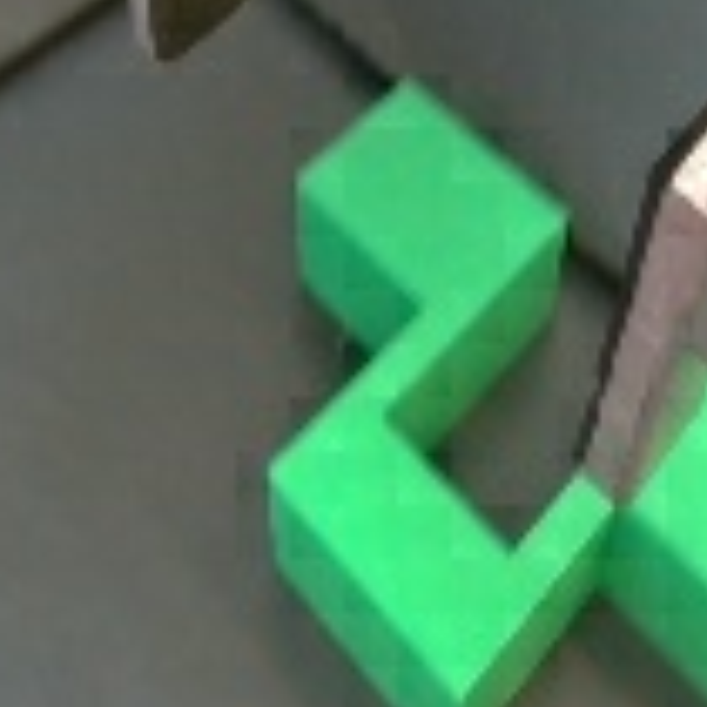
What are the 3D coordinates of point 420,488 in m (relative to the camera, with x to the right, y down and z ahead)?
(0.015, 0.023, 0.243)

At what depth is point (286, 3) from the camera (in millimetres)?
380

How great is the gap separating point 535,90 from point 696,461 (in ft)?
0.367

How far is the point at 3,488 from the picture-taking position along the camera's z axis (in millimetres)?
279

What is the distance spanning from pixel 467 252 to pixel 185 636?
0.104m

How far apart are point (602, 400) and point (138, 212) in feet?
0.720

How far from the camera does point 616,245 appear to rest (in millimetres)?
307

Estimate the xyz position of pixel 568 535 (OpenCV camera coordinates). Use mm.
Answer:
(48, 31, 236)

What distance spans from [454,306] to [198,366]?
0.249 feet

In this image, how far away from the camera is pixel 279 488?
0.243 m

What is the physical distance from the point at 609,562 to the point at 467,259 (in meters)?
0.069

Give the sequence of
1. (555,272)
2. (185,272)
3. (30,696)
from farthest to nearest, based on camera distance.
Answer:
(185,272) → (555,272) → (30,696)

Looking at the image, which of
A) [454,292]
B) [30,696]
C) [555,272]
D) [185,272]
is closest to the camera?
[30,696]

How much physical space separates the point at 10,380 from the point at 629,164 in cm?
18.3

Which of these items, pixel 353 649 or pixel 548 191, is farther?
pixel 548 191

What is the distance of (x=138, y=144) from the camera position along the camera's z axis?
1.129ft

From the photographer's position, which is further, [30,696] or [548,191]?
[548,191]

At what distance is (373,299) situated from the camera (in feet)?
0.947

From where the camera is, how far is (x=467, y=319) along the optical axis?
0.268 meters

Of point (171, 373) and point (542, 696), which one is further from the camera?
point (171, 373)

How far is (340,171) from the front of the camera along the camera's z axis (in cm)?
29.4

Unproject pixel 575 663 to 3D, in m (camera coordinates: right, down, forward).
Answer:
(0.054, 0.056, 0.255)

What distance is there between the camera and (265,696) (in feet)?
0.819
